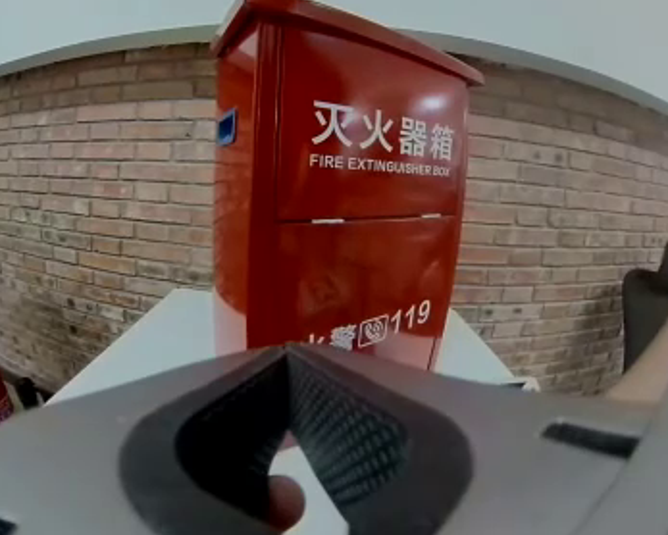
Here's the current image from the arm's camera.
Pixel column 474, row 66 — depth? 644mm
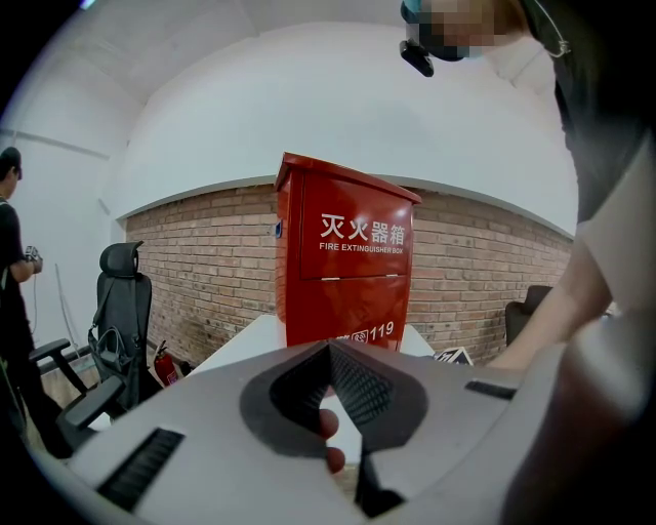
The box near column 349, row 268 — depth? 305mm
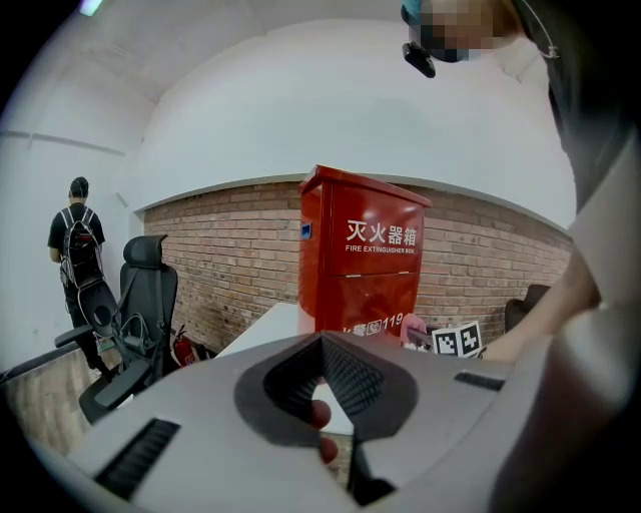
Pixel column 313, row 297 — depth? 320mm
